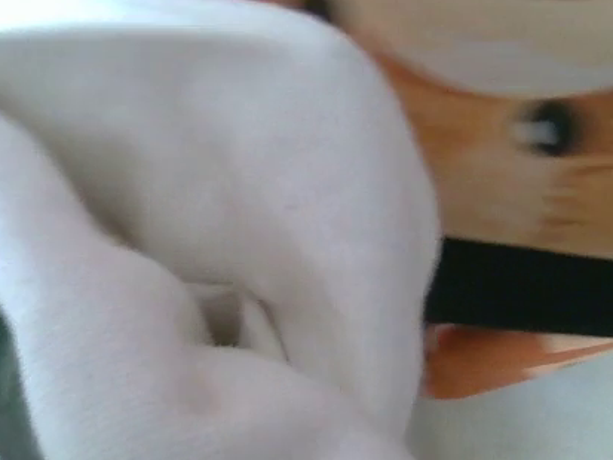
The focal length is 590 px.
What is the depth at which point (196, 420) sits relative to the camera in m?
0.059

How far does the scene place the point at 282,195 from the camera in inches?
3.27

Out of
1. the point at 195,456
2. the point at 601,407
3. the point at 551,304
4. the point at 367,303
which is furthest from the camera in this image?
the point at 601,407

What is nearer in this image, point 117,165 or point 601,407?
point 117,165

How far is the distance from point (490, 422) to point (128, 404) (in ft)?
0.443

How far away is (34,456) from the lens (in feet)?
0.180

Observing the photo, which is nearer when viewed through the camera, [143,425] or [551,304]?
[143,425]

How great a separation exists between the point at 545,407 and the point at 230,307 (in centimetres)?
11.7

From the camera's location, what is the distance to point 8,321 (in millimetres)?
61

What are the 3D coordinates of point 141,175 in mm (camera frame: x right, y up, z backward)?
(-25, 8, -86)

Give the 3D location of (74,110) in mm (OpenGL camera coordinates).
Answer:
(-35, 18, -86)

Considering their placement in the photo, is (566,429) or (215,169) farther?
(566,429)

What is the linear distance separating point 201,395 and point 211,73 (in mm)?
48

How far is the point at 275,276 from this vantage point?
0.082m

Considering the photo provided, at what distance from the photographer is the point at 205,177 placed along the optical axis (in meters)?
0.085

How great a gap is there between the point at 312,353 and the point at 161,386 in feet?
0.082

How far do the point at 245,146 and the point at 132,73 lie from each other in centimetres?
2.1

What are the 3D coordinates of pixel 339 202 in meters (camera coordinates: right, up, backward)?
(0.004, 0.004, -0.082)

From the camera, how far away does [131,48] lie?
0.287 feet

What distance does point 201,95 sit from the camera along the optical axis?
0.087 meters

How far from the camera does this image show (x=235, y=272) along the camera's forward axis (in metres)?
0.084

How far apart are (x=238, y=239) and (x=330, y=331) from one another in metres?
0.019

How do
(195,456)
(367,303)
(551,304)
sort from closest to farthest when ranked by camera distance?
(195,456) → (367,303) → (551,304)
